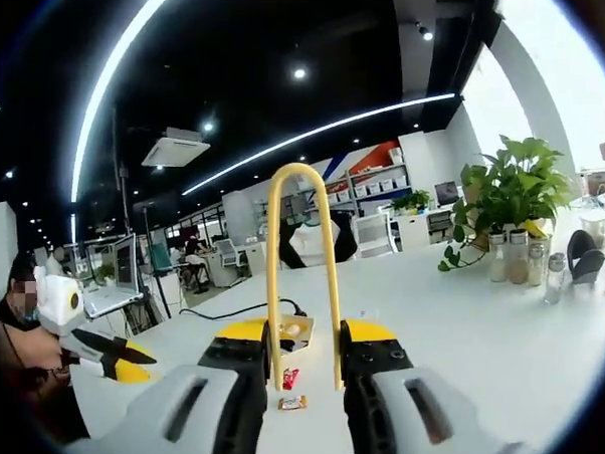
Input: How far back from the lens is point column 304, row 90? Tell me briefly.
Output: The depth is 270 cm.
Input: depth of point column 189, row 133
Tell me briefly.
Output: Point column 189, row 133 sits about 265 cm away.
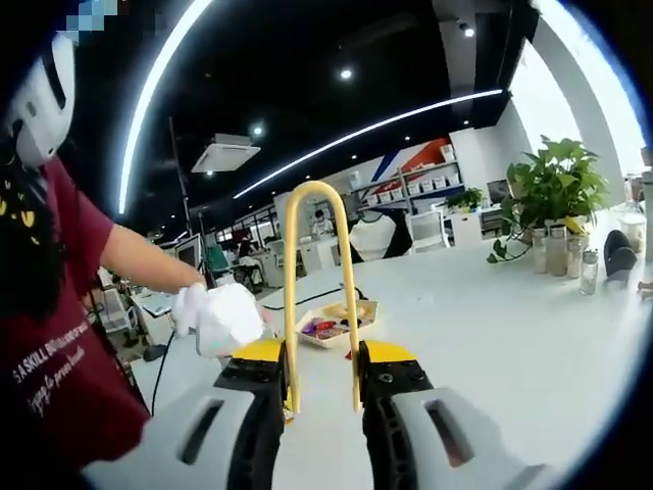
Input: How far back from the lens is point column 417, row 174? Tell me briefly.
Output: The depth is 449 cm.
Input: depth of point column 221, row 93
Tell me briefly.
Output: Point column 221, row 93 sits about 197 cm away.
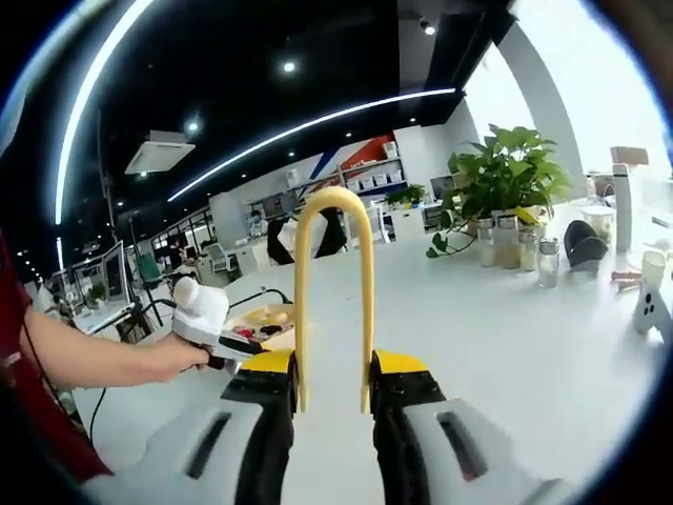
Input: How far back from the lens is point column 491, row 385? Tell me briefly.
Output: The depth is 17 cm.
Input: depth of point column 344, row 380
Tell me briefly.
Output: Point column 344, row 380 sits about 27 cm away.
